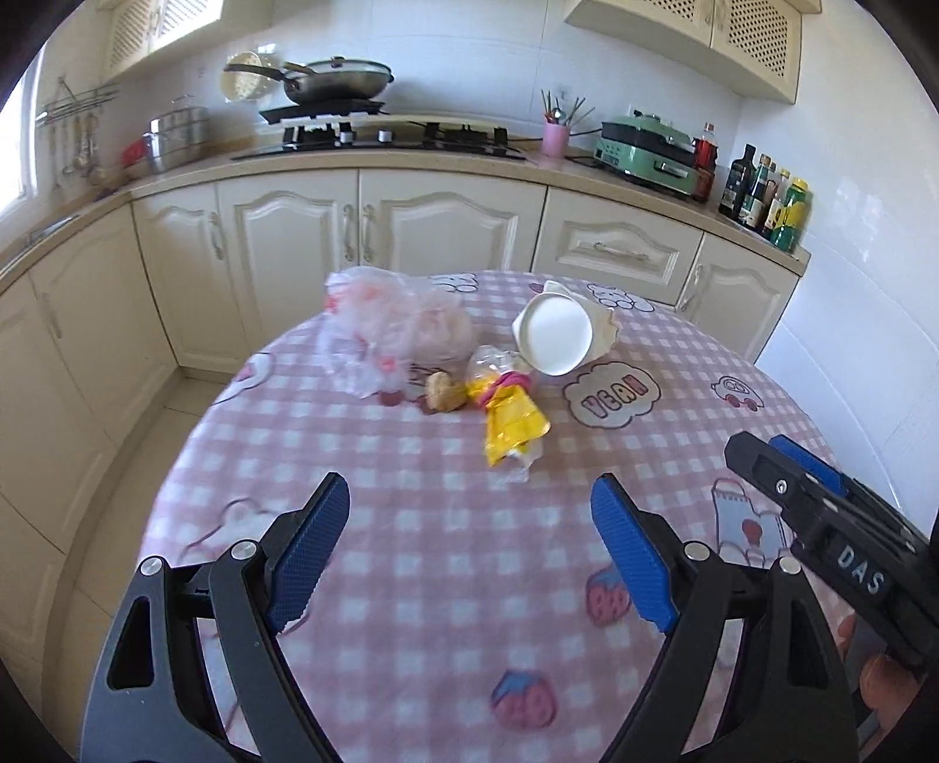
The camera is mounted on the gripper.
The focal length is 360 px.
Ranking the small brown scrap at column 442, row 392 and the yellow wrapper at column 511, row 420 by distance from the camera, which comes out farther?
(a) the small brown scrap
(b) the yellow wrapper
a
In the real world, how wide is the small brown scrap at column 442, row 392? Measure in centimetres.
2.7cm
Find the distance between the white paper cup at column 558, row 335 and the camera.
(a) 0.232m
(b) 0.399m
a
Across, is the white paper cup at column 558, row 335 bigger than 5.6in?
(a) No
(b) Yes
a
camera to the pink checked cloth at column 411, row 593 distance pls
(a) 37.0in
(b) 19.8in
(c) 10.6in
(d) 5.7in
d
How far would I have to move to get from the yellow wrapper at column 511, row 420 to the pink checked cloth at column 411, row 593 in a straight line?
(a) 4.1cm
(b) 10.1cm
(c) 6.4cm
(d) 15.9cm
b
